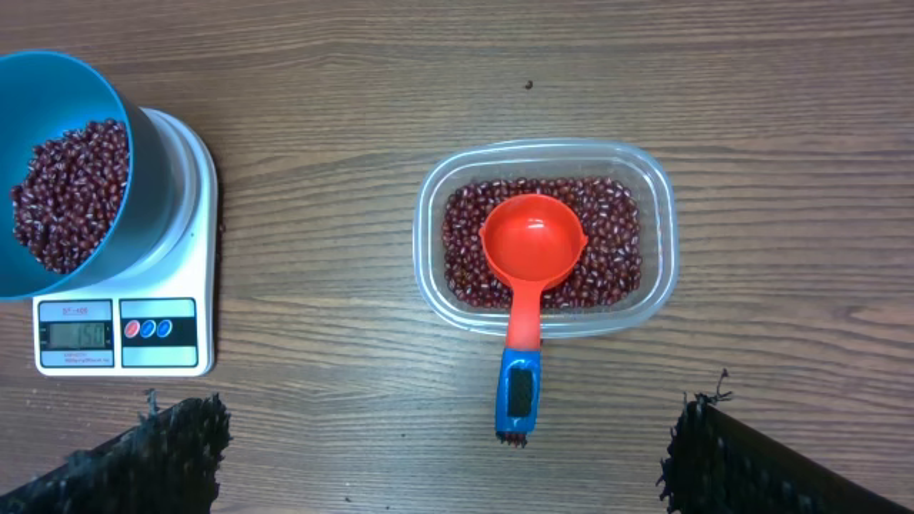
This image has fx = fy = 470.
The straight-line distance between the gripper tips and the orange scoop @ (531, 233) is 231 mm.
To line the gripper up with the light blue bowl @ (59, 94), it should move 298 mm to the left and 37 mm up.
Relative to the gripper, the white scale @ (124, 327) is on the left.
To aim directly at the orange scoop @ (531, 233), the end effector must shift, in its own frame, down.
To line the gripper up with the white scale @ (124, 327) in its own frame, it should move 267 mm to the left and 136 mm down.
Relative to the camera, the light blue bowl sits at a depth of 345 mm.
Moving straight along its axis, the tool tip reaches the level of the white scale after 239 mm.
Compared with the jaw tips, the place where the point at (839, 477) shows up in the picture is lower.
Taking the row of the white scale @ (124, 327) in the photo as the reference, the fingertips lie below it.
